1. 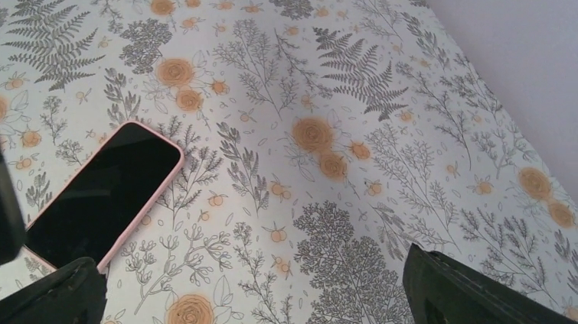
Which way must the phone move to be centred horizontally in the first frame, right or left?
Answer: Right.
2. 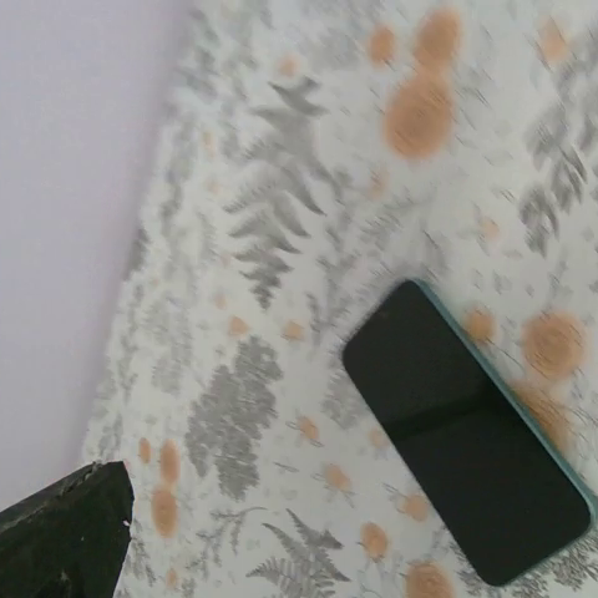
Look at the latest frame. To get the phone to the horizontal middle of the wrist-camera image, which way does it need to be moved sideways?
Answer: Left.
